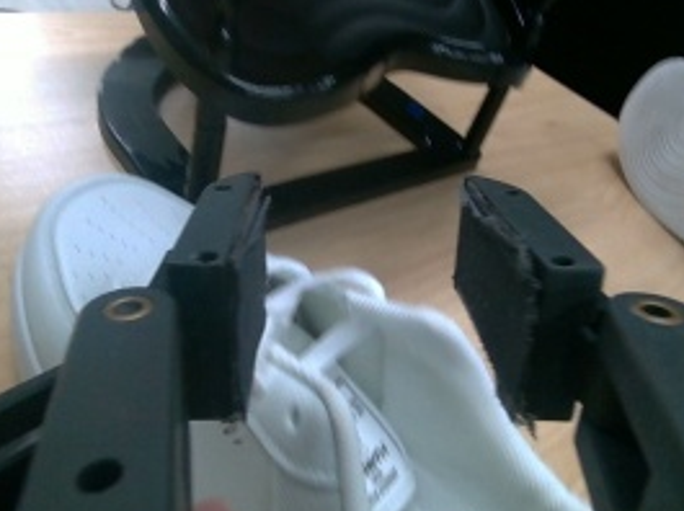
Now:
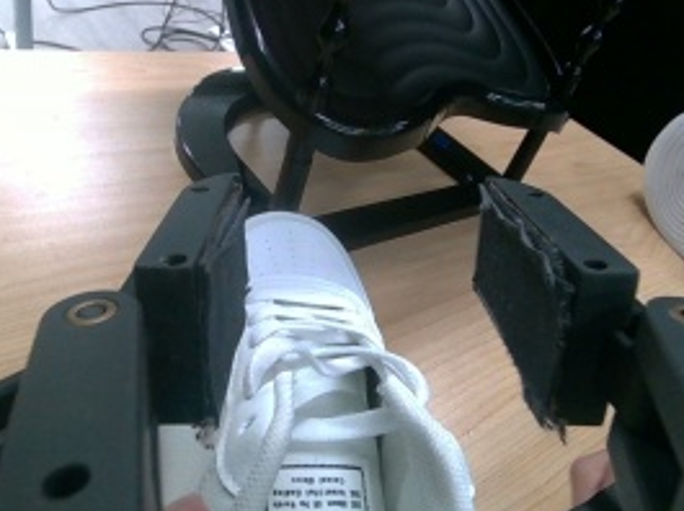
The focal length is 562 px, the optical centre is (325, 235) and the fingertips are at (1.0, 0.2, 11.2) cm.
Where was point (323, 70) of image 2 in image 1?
[226, 22]
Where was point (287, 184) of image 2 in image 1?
[200, 155]
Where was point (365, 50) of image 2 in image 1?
[296, 0]
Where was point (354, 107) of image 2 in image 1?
[273, 64]
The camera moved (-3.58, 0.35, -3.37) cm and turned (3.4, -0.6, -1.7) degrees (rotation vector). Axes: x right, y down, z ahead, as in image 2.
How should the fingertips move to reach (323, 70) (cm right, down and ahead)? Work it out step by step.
In image 1: (226, 22)
Lens distortion: small
Without the rotation = (226, 22) rotated by (-3.4, 0.6, 1.7) degrees = (240, 57)
Parallax in x = 240 − 323 = -83 px
Pixels from centre = 240 − 325 = -85 px
Depth = (focal length × move right − pixels from centre × move ahead) ÷ parallax = (562 × (-3.58) − (-85) × (-3.37)) ÷ (-83) = (-2011.96 − 286.45) ÷ (-83) = -2298.41 ÷ (-83) = 27.7 cm
Right of the camera = (x − centre x) × depth ÷ focal length = (323 − 325) × 27.7 ÷ 562 = -0.1 cm
Down from the camera = (y − centre y) × depth ÷ focal length = (70 − 235) × 27.7 ÷ 562 = -8.1 cm
From the fingertips = (right, down, depth) − fingertips = (-0.1, -8.1, 27.7) − (1.0, 0.2, 11.2) = (-1.1, -8.3, 16.5) cm
Is that point where the fingertips would close? no
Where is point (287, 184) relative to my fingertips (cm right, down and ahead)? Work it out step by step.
In image 1: (200, 155)
Lens distortion: small
Without the rotation = (200, 155) rotated by (-3.4, 0.6, 1.7) degrees = (209, 185)
Parallax in x = 209 − 287 = -78 px
Pixels from centre = 209 − 325 = -116 px
Depth = (focal length × move right − pixels from centre × move ahead) ÷ parallax = (562 × (-3.58) − (-116) × (-3.37)) ÷ (-78) = (-2011.96 − 390.92) ÷ (-78) = -2402.88 ÷ (-78) = 30.8 cm
Right of the camera = (x − centre x) × depth ÷ focal length = (287 − 325) × 30.8 ÷ 562 = -2.1 cm
Down from the camera = (y − centre y) × depth ÷ focal length = (184 − 235) × 30.8 ÷ 562 = -2.8 cm
From the fingertips = (right, down, depth) − fingertips = (-2.1, -2.8, 30.8) − (1.0, 0.2, 11.2) = (-3.1, -3.0, 19.6) cm
Is that point where the fingertips would close? no
